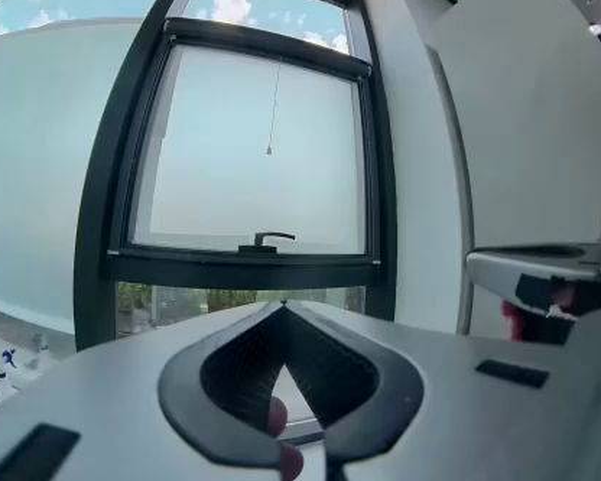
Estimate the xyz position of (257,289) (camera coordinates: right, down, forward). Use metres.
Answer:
(-0.122, 0.145, 0.630)

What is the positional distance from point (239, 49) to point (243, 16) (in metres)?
0.293

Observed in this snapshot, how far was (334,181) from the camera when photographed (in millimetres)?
784

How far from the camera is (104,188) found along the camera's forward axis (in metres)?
0.424

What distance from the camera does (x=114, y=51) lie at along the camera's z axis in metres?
0.436

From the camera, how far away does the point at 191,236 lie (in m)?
0.608

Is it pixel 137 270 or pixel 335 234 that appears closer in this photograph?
pixel 137 270

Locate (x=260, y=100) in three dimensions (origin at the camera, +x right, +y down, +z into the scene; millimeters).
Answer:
(-140, -508, 678)

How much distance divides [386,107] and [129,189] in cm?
95.0

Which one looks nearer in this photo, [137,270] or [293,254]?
[137,270]

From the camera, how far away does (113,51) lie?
0.434 metres

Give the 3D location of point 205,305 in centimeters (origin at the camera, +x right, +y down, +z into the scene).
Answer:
(-28.7, 20.9, 63.9)

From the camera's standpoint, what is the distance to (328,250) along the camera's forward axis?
2.537ft

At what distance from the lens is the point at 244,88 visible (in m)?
0.655

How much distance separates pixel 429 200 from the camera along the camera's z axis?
617mm

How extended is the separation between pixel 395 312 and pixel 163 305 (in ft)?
2.491

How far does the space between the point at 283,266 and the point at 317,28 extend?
1114 millimetres

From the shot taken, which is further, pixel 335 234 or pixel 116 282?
pixel 335 234

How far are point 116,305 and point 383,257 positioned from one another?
0.876 m

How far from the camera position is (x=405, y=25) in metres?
0.565

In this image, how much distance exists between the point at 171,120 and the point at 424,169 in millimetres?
841
